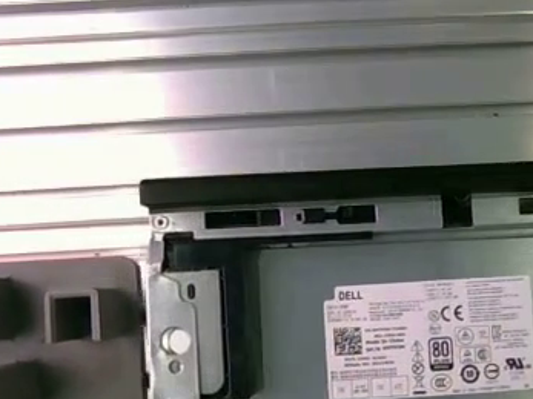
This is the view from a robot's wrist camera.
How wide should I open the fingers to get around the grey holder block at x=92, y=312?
4.4 cm
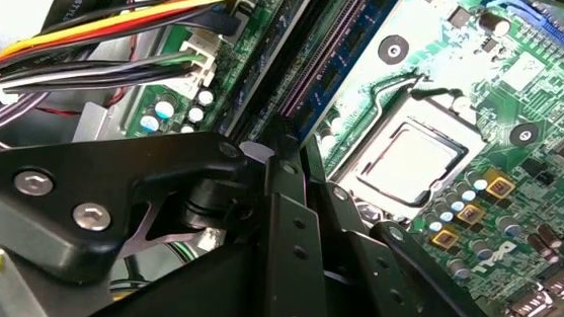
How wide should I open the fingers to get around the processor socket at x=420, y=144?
5.4 cm
